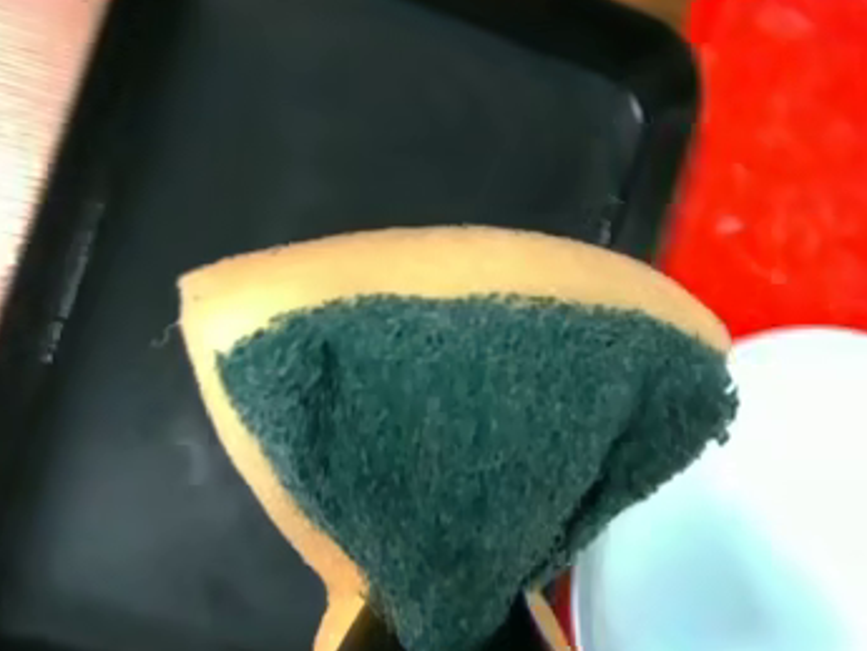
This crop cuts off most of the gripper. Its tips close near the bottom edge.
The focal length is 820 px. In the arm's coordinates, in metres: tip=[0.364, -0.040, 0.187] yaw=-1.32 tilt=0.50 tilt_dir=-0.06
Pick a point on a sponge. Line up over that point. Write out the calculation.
Sponge: pixel (463, 423)
Spot straight below the gripper: (442, 624)
Offset right in the image ≈ -0.002 m
Offset up in the image ≈ 0.025 m
Image right, in the arm's axes = (cos(yaw), sin(yaw)) = (cos(-1.32), sin(-1.32)) = (0.248, -0.969)
Image up, in the arm's axes = (-sin(yaw), cos(yaw)) = (0.969, 0.248)
Move = offset right · image right + offset up · image up = -0.002 · (0.248, -0.969) + 0.025 · (0.969, 0.248) = (0.024, 0.008) m
Goal = tip + move = (0.364, -0.040) + (0.024, 0.008) = (0.388, -0.032) m
Distance to move = √(0.024² + 0.008²) = 0.025 m
Lined up before moving (within 0.02 m)? 0.025 ≥ 0.02, so no
